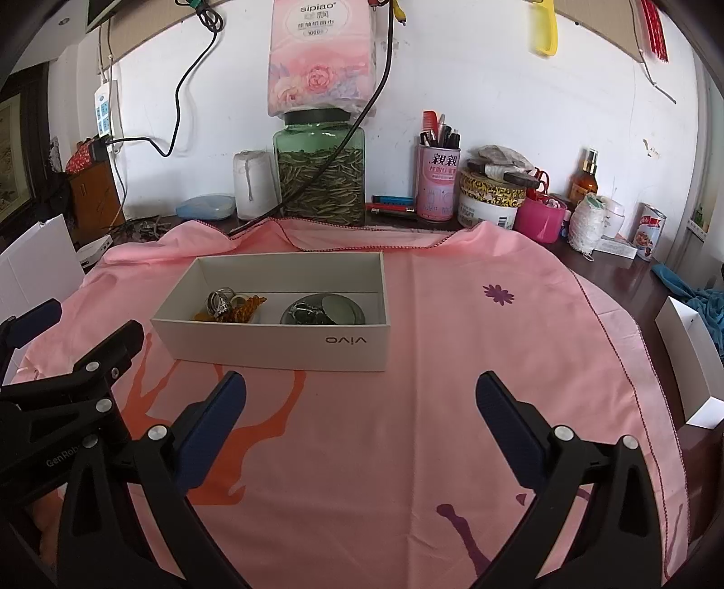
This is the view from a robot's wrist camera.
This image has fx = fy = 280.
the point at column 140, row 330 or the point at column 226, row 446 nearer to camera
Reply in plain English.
Weighing the point at column 140, row 330 against the point at column 226, row 446 for camera distance, the nearer is the point at column 140, row 330.
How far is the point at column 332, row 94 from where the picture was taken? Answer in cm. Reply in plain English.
The depth of the point at column 332, row 94 is 25.7 cm.
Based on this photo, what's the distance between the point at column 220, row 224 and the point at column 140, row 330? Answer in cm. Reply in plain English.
The real-world distance between the point at column 220, row 224 and the point at column 140, row 330 is approximately 37.3 cm.
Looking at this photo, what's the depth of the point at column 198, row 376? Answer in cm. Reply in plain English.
The camera sees the point at column 198, row 376 at a depth of 19.0 cm.
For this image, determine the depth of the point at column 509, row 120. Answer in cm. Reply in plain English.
The point at column 509, row 120 is at a depth of 34.2 cm.
